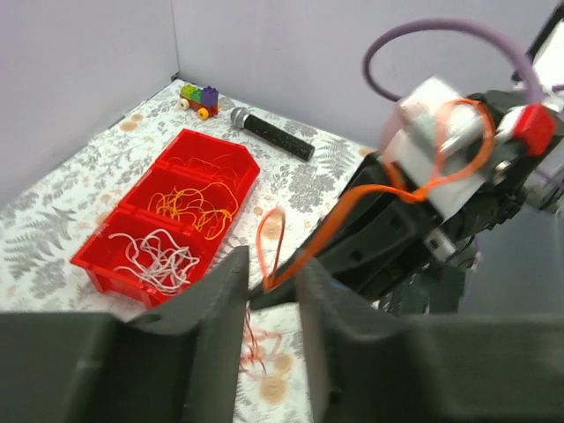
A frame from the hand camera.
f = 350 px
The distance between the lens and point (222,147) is 732 millimetres.
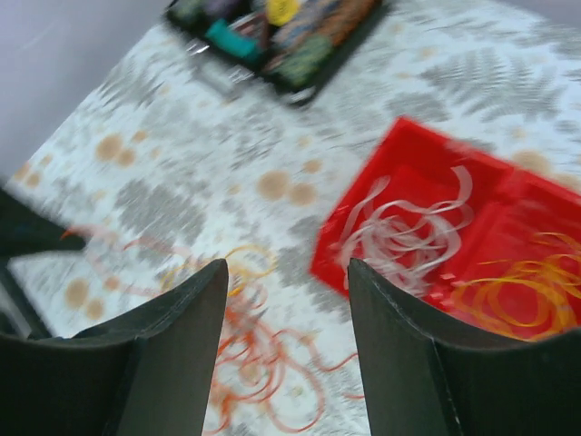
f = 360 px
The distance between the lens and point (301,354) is 382 millimetres.
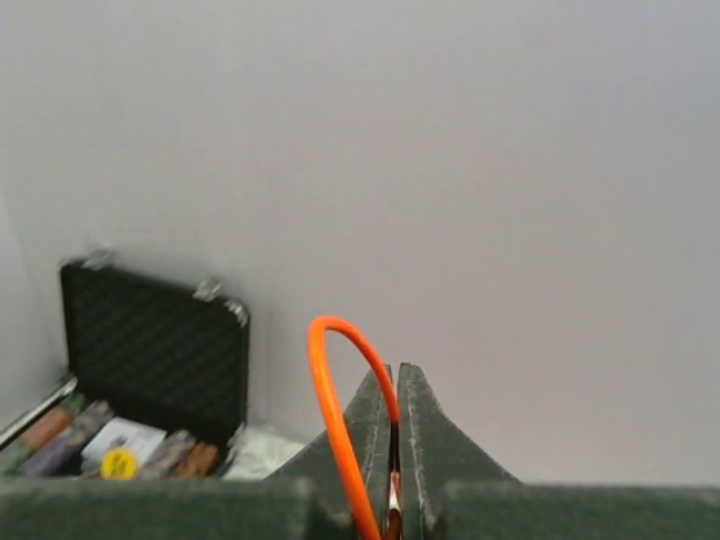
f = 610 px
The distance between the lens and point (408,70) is 612 millimetres.
